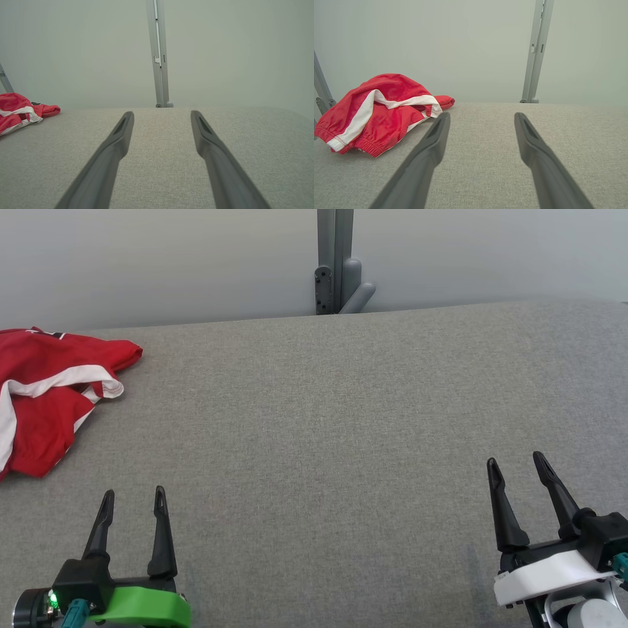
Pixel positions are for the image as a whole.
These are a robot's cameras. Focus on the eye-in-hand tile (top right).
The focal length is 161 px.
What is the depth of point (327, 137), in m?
0.240
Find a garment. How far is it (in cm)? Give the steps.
Pixel: (379, 114)
Edges: (329, 146), (422, 85)
Size in pixels = √((422 − 329)² + (146 − 85)²) = 111 px
Actual size ≈ 19.8 cm
Distance from the camera = focal length × actual size / size in pixels = 161 × 19.8 / 111 = 28.7 cm
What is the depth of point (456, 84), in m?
0.775
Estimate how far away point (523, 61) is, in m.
0.731
